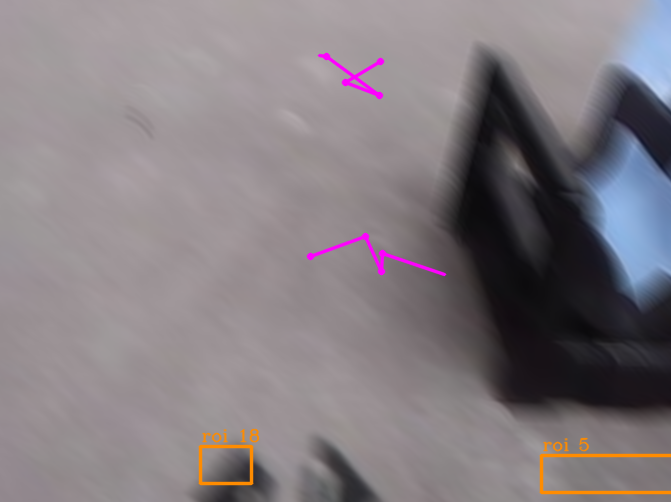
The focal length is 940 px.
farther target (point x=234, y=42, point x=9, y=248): point x=234, y=42
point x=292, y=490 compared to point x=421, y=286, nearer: point x=292, y=490
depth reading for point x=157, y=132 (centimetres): 45.3
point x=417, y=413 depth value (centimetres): 30.8
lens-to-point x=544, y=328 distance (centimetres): 30.5
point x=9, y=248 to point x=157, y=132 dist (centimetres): 12.1
